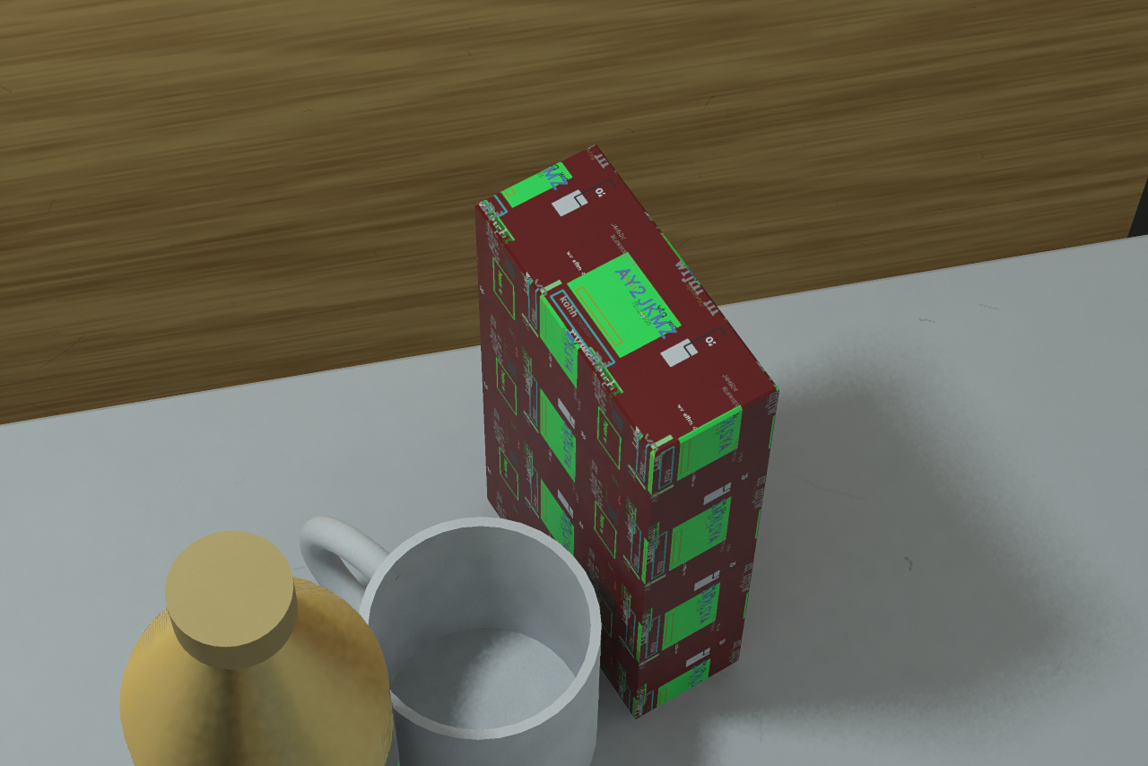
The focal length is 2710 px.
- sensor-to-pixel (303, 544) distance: 814 mm
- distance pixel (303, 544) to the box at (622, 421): 155 mm
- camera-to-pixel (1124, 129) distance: 1192 mm
